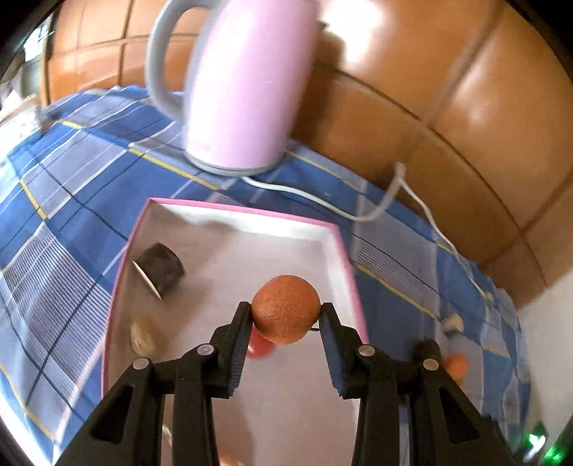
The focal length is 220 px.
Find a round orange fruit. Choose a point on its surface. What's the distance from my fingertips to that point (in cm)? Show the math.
Where the fingertips would meet: pixel (284, 307), depth ≈ 13.1 cm
Round orange fruit: pixel (285, 305), depth ≈ 10.2 cm
Forward = object depth - fingertip depth = 10.2 - 13.1 = -2.9 cm
Right of the fingertips ≈ 0.1 cm
Down from the fingertips ≈ -0.9 cm
Straight-line distance = sqrt(forward^2 + right^2 + down^2) = sqrt((-2.9)^2 + 0.1^2 + (-0.9)^2) = 3.0 cm
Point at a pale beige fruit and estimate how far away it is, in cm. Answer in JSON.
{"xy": [142, 337], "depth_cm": 11.4}
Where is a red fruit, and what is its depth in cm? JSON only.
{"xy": [260, 346], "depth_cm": 14.3}
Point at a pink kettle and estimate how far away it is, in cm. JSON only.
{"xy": [247, 82], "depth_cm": 17.4}
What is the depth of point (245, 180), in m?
0.265
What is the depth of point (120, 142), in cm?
24.2
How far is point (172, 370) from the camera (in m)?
0.066
